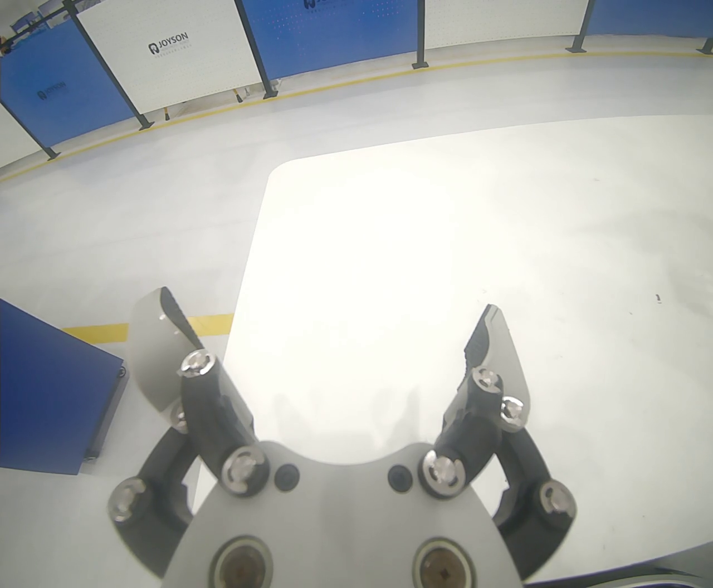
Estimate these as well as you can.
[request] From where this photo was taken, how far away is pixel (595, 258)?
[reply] Approximately 11.8 in.
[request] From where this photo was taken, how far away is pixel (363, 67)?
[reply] Approximately 106.0 in.
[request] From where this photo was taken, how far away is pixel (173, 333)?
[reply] Approximately 3.3 in.
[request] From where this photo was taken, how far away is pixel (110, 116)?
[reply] Approximately 117.3 in.
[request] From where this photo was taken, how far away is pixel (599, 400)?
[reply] Approximately 8.7 in.
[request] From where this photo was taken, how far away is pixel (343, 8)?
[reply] Approximately 85.1 in.
